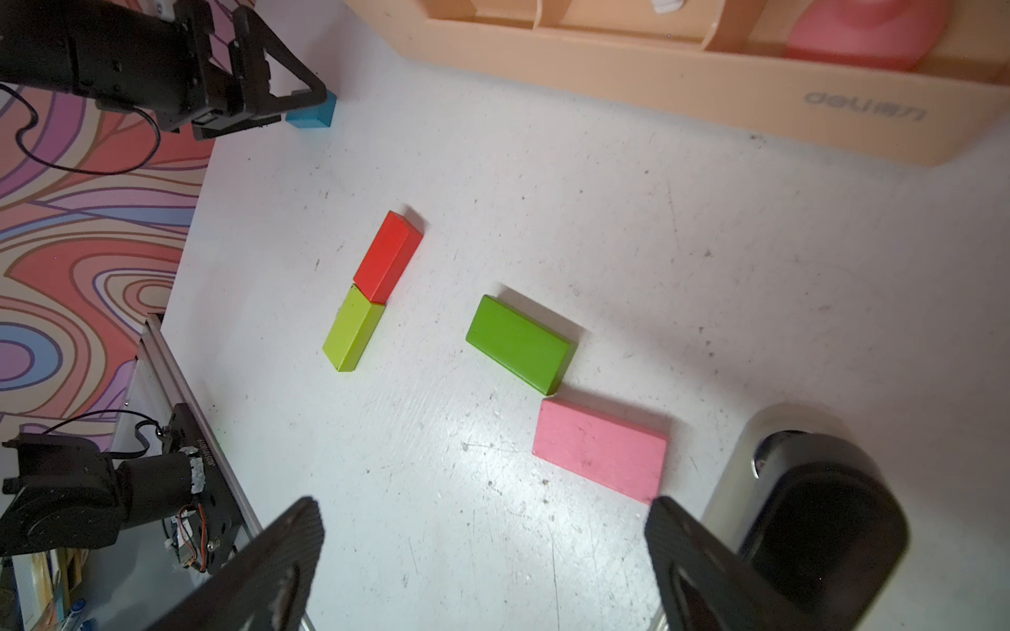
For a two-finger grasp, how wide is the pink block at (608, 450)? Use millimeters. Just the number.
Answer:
30
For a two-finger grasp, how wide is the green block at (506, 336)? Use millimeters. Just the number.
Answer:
29
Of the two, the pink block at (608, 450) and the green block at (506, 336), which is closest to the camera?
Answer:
pink block
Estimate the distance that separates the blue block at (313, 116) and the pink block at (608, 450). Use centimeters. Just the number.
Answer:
35.8
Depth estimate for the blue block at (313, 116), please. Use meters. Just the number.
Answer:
0.329
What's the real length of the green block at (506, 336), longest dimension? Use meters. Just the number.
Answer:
0.061
